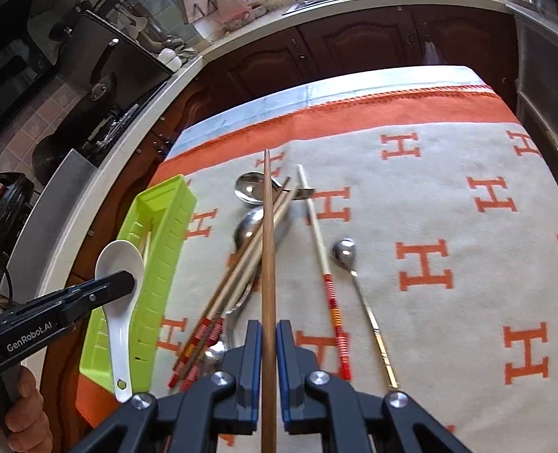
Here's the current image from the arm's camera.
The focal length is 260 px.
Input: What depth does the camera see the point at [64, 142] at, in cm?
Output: The depth is 58.2 centimetres.
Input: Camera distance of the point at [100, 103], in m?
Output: Depth: 0.566 metres.
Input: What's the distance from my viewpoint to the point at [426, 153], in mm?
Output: 246 millimetres or so.
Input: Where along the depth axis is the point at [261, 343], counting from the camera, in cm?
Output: 11.0 centimetres from the camera.
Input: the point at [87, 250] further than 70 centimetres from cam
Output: No
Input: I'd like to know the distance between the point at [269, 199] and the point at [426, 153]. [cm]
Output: It's about 19.6 centimetres.
